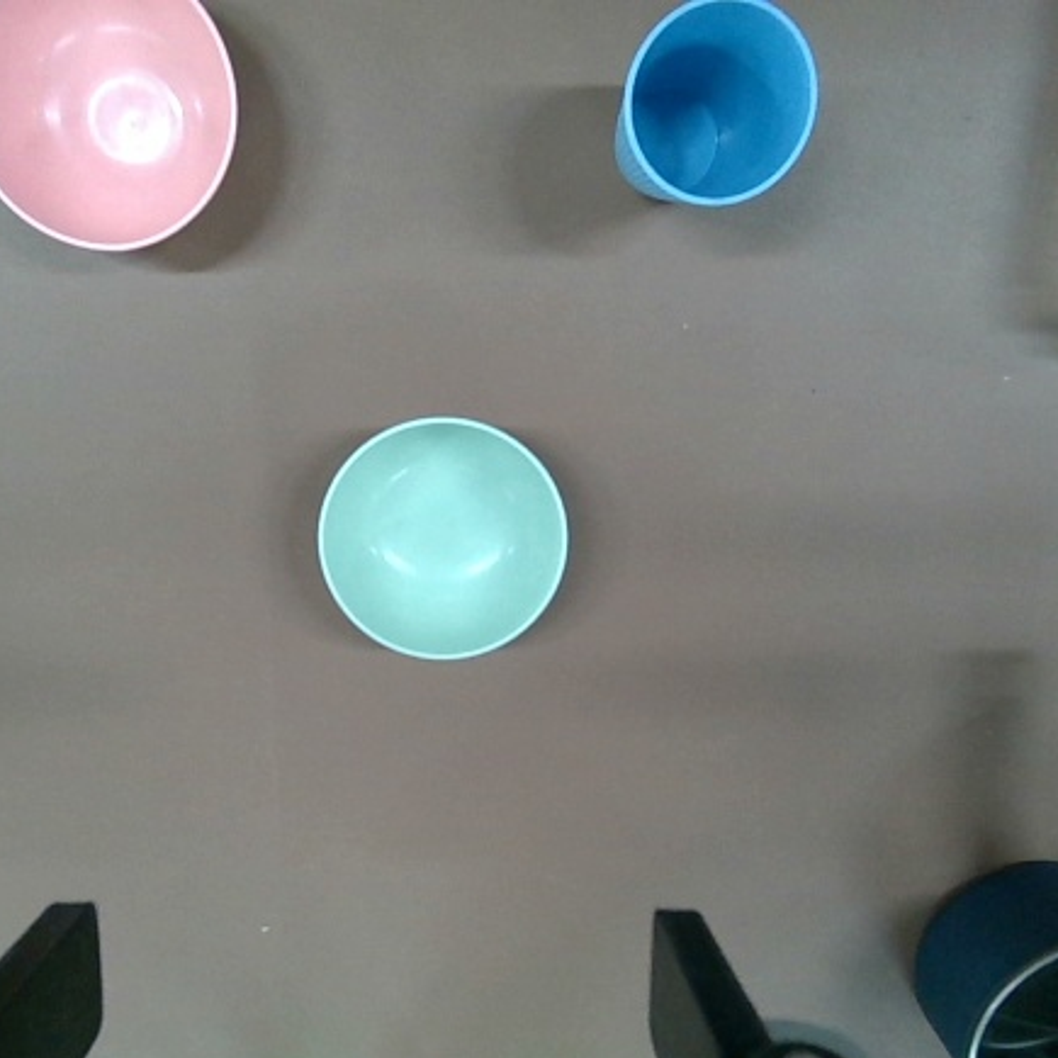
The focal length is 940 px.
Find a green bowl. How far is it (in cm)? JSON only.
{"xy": [443, 536], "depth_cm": 56.7}
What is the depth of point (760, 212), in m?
0.516
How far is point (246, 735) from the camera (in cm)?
60.7
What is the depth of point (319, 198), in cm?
51.6
